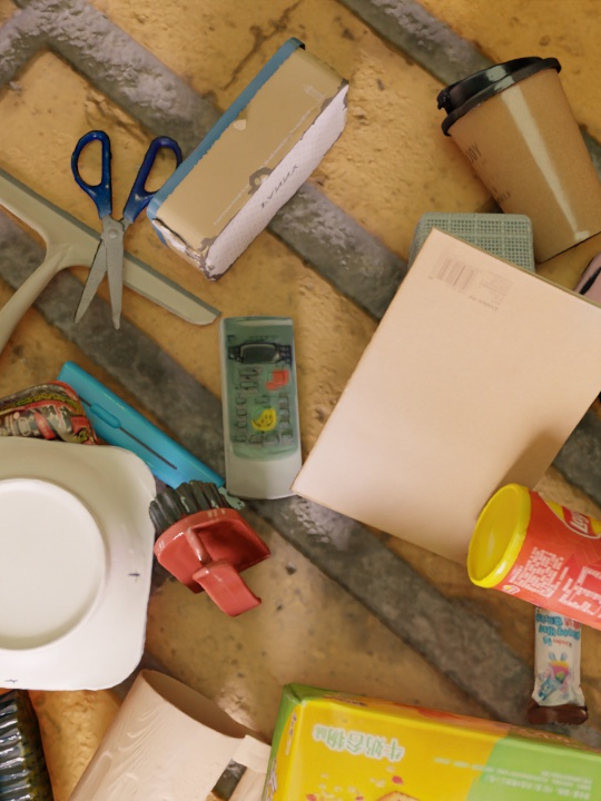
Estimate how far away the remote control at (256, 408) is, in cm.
74.6
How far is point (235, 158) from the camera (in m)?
0.716
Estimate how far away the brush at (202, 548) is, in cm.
67.4
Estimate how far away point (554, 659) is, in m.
0.698
